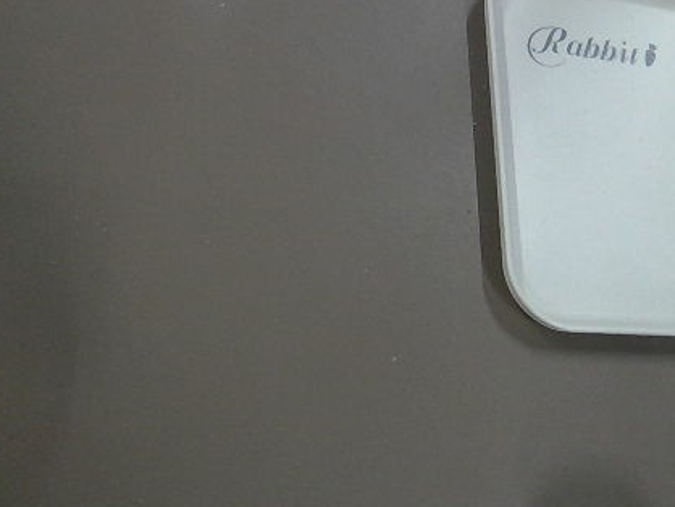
- depth reading for the spot at pixel (601, 234): 408 mm
- the spot at pixel (486, 0) z-depth: 422 mm
- est. distance the spot at pixel (601, 234) to the spot at pixel (23, 94): 303 mm
- depth separation the spot at pixel (197, 368) to the spot at pixel (440, 113): 70 mm
